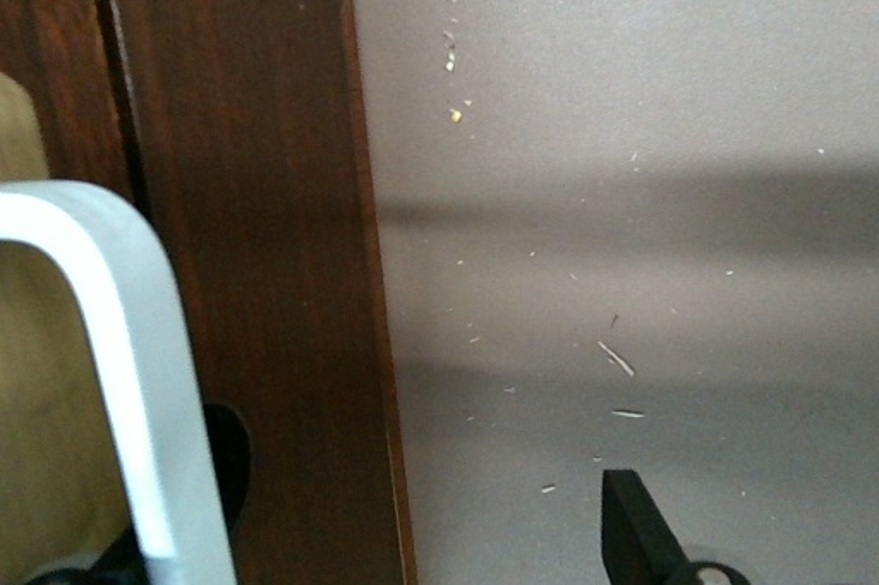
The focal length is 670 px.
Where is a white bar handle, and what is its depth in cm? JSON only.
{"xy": [124, 376], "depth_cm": 10.1}
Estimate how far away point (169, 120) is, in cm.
15.1
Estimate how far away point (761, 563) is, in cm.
24.4
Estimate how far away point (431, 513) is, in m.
0.288
